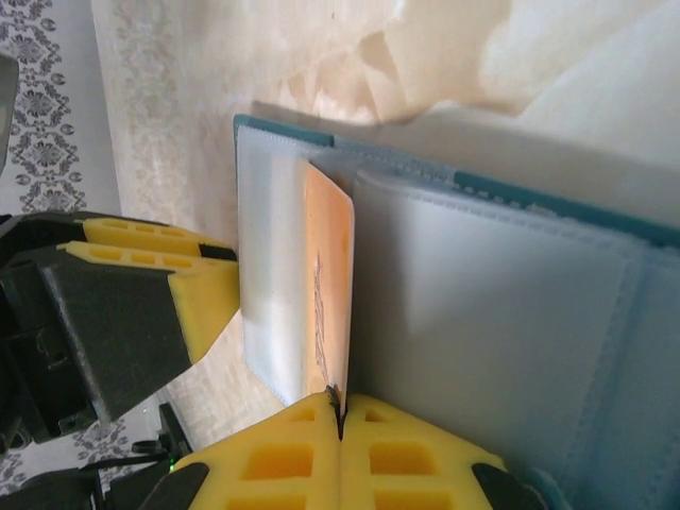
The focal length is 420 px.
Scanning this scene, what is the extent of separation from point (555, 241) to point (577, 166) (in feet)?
0.039

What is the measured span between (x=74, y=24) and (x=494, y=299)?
63.1 cm

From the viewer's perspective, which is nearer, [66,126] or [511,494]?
[511,494]

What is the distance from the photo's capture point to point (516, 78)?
6.6cm

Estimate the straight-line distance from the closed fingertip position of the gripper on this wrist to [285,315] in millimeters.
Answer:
50

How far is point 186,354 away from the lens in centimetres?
15.2

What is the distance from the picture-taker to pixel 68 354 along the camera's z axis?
13.4cm

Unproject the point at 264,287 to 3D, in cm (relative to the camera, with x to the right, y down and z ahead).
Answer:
(-2.6, 1.0, 14.4)

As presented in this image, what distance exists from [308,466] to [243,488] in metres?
0.014

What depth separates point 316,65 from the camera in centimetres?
11.3

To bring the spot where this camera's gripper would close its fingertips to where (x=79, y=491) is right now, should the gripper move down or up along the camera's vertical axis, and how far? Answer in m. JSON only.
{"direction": "down", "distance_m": 0.150}

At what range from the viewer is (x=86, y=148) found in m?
0.541

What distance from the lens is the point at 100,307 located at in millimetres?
132

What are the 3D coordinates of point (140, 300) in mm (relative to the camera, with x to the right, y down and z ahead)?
(-66, 13, 137)

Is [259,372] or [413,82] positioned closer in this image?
[413,82]

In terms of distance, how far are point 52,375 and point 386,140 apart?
12.9 centimetres

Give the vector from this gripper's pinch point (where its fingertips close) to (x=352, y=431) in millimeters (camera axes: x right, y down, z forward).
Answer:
(1, -5, -20)

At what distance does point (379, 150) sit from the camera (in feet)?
0.318

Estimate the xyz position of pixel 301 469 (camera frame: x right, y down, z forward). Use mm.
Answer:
(-7, 36, 70)

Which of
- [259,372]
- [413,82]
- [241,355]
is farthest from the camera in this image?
[241,355]

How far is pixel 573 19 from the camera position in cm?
5.8

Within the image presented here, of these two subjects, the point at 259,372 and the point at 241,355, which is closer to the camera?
the point at 259,372

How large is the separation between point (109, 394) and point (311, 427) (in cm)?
9.9

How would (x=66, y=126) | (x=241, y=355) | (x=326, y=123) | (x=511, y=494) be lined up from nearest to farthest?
1. (x=511, y=494)
2. (x=326, y=123)
3. (x=241, y=355)
4. (x=66, y=126)

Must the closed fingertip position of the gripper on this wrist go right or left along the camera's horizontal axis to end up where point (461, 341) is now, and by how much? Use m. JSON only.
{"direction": "right", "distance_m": 0.021}

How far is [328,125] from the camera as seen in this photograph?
0.113 m

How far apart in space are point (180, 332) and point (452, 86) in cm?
12.0
